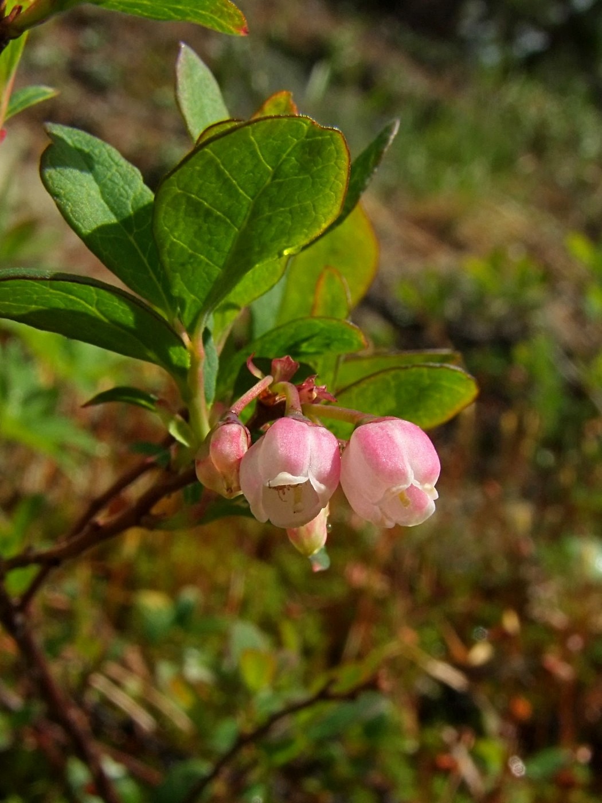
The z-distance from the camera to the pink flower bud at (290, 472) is 57 millimetres.
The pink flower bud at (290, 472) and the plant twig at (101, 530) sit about 19 millimetres from each other.
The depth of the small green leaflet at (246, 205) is 59 millimetres.
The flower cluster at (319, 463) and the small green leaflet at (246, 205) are 13 millimetres apart.
